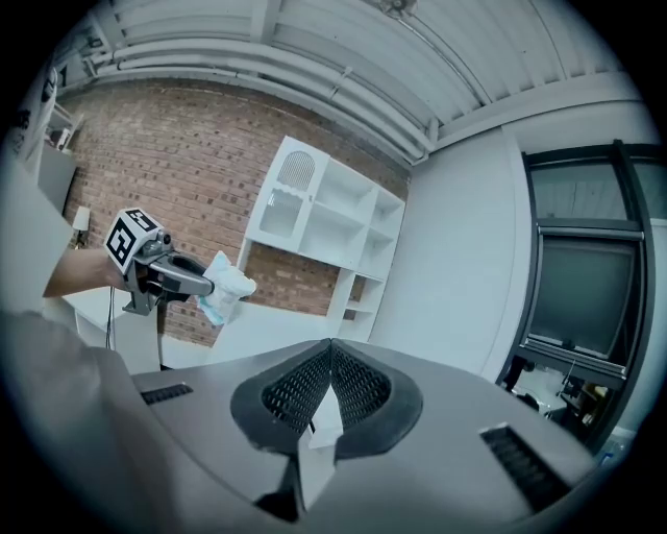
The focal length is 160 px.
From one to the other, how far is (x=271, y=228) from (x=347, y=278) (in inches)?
24.30

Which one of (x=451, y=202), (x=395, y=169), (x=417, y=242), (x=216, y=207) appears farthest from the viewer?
(x=395, y=169)

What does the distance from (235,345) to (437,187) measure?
1.991 metres

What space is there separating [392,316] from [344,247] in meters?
0.807

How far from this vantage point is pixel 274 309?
1159 millimetres

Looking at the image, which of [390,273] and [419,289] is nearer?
[419,289]

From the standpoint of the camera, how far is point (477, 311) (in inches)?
30.83

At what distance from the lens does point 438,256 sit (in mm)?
1158

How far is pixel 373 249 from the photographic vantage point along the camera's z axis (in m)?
1.387

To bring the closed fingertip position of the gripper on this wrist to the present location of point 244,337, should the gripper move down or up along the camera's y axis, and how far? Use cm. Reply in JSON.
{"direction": "down", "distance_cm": 34.5}

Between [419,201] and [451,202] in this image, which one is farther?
[419,201]

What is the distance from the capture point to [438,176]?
4.203 ft

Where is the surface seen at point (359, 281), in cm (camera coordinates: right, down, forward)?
(24.0, 15.1, 145.0)

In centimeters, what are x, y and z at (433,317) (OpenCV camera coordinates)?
(76.4, 40.4, 106.0)

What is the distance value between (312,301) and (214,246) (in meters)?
0.877

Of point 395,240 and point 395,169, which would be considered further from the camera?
point 395,169

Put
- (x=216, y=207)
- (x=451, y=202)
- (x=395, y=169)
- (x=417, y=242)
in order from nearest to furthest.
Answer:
(x=216, y=207) < (x=451, y=202) < (x=417, y=242) < (x=395, y=169)

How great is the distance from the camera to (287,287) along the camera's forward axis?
121.6 cm

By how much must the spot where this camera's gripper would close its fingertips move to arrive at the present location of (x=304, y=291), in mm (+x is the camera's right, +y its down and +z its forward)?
(-226, 166, 1169)

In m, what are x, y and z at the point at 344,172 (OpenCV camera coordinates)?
(0.080, -0.655, 1.028)

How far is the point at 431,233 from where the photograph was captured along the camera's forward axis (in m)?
1.258

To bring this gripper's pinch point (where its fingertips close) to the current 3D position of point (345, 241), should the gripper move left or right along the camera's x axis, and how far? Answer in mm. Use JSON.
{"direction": "right", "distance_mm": 108}

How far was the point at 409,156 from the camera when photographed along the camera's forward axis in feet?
4.481

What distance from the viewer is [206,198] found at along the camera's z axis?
0.922m

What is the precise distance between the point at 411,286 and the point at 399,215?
63.1 centimetres

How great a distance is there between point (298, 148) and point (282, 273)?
881mm

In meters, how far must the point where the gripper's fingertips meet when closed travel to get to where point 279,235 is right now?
0.866
